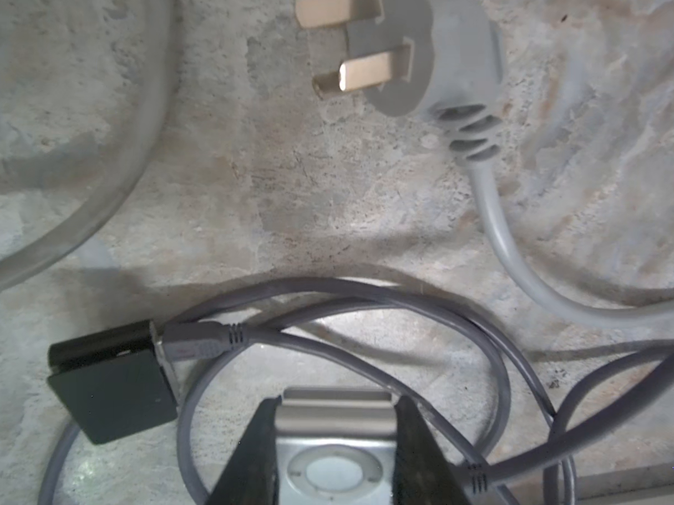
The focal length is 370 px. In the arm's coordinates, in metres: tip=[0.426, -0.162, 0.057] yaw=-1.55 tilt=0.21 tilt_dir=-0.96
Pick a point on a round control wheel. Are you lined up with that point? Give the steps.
Round control wheel: at (334, 475)
Going straight down, the gripper lands at: (338, 410)
Error right in the image ≈ -0.004 m
Error up in the image ≈ 0.002 m
Image right, in the arm's axes = (cos(yaw), sin(yaw)) = (cos(-1.55), sin(-1.55)) = (0.021, -1.000)
Image up, in the arm's axes = (-sin(yaw), cos(yaw)) = (1.000, 0.021)
Move = error right × image right + error up × image up = -0.004 × (0.021, -1.000) + 0.002 × (1.000, 0.021) = (0.002, 0.004) m
Target = tip + move = (0.426, -0.162) + (0.002, 0.004) = (0.428, -0.158) m
Length of the move = √(0.002² + 0.004²) = 0.004 m
Lined up (within 0.02 m)? 0.004 < 0.02, so yes
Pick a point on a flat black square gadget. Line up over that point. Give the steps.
Flat black square gadget: at (110, 383)
Going straight down, the gripper lands at: (338, 410)
Error right in the image ≈ -0.063 m
Error up in the image ≈ -0.005 m (measured parallel to the ground, though from here the point appears above the landing spot)
Image right, in the arm's axes = (cos(yaw), sin(yaw)) = (cos(-1.55), sin(-1.55)) = (0.021, -1.000)
Image up, in the arm's axes = (-sin(yaw), cos(yaw)) = (1.000, 0.021)
Move = error right × image right + error up × image up = -0.063 × (0.021, -1.000) + (-0.005) × (1.000, 0.021) = (-0.006, 0.063) m
Target = tip + move = (0.426, -0.162) + (-0.006, 0.063) = (0.420, -0.099) m
Length of the move = √((-0.006)² + 0.063²) = 0.063 m
Lined up to begin with (within 0.02 m)? 0.063 ≥ 0.02, so no
